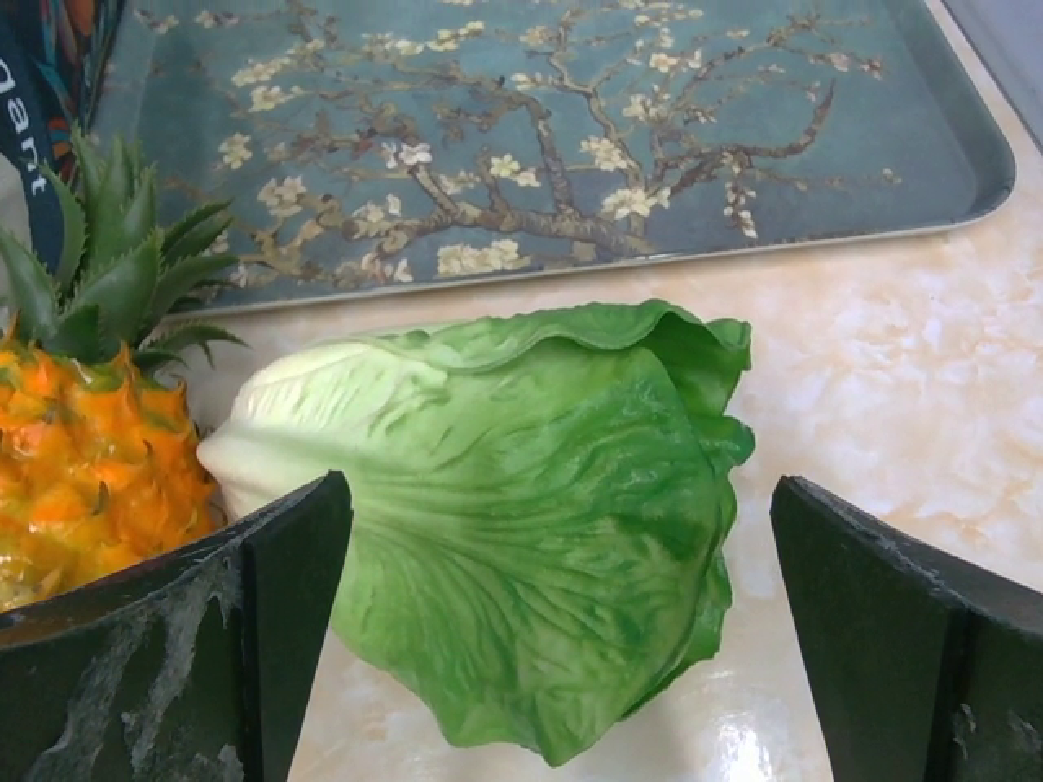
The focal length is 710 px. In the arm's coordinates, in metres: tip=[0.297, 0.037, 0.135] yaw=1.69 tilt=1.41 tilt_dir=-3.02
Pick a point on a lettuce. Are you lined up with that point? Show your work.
Lettuce: at (527, 489)
Spot straight below the gripper: (568, 551)
Gap right in the image ≈ -0.011 m
Gap up in the image ≈ 0.015 m
Image right, in the arm's axes = (cos(yaw), sin(yaw)) = (cos(1.69), sin(1.69)) = (-0.119, 0.993)
Image up, in the arm's axes = (-sin(yaw), cos(yaw)) = (-0.993, -0.119)
Move = gap right × image right + gap up × image up = -0.011 × (-0.119, 0.993) + 0.015 × (-0.993, -0.119) = (-0.014, -0.013) m
New position = tip + move = (0.297, 0.037) + (-0.014, -0.013) = (0.283, 0.024) m
Distance to move = √((-0.014)² + (-0.013)²) = 0.019 m
Lined up (within 0.02 m)? 0.019 < 0.02, so yes
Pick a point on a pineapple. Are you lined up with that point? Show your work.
Pineapple: at (20, 455)
Spot straight below the gripper: (568, 551)
Gap right in the image ≈ -0.147 m
Gap up in the image ≈ 0.024 m
Image right, in the arm's axes = (cos(yaw), sin(yaw)) = (cos(1.69), sin(1.69)) = (-0.119, 0.993)
Image up, in the arm's axes = (-sin(yaw), cos(yaw)) = (-0.993, -0.119)
Move = gap right × image right + gap up × image up = -0.147 × (-0.119, 0.993) + 0.024 × (-0.993, -0.119) = (-0.006, -0.149) m
New position = tip + move = (0.297, 0.037) + (-0.006, -0.149) = (0.291, -0.112) m
Distance to move = √((-0.006)² + (-0.149)²) = 0.149 m
Lined up (within 0.02 m)? 0.149 ≥ 0.02, so no
